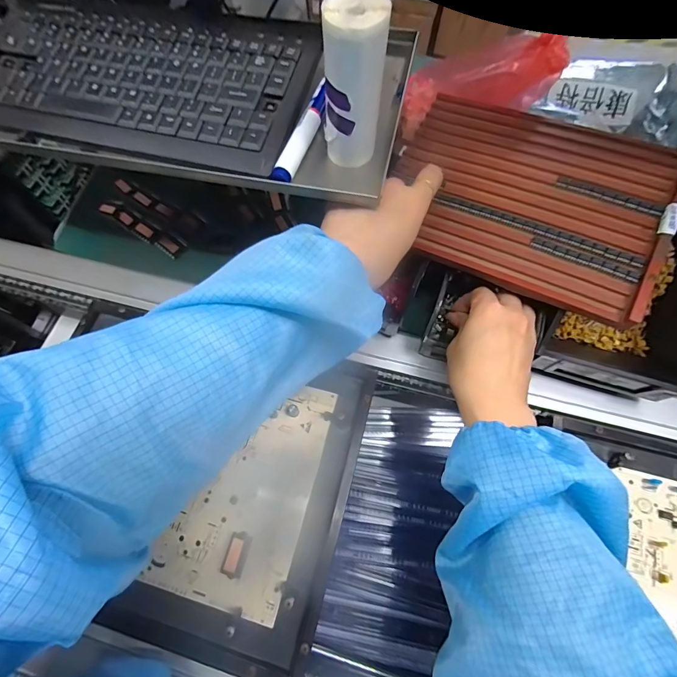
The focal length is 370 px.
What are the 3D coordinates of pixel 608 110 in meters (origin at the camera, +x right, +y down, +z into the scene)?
(0.333, -0.280, 0.492)

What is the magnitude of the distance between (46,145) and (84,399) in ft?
0.83

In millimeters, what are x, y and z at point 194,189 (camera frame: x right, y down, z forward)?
(-181, -184, 460)

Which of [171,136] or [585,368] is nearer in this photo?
[171,136]

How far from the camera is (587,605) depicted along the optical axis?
21.1 centimetres

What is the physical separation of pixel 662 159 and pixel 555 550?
35.6cm

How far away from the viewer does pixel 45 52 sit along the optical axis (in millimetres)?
329

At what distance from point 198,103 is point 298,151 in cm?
9.7

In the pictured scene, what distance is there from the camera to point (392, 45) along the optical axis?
339 millimetres

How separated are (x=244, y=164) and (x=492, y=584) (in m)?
0.34

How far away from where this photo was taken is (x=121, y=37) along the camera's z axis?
1.087ft

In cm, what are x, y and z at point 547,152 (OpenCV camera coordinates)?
(20.2, -17.9, 38.0)

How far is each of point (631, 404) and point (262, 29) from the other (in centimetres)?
48.6

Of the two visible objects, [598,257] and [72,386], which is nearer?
[72,386]

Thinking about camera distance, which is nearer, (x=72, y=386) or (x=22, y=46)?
(x=72, y=386)

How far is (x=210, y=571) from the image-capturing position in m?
0.30

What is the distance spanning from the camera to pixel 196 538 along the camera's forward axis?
12.45 inches

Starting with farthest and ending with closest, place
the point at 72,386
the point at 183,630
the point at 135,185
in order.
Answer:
1. the point at 135,185
2. the point at 183,630
3. the point at 72,386

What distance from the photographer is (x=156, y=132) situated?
0.978ft

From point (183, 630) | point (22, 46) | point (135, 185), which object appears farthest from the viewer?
point (135, 185)

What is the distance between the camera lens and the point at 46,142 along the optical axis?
0.995 ft

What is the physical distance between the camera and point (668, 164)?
0.35m

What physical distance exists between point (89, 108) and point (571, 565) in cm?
48.8
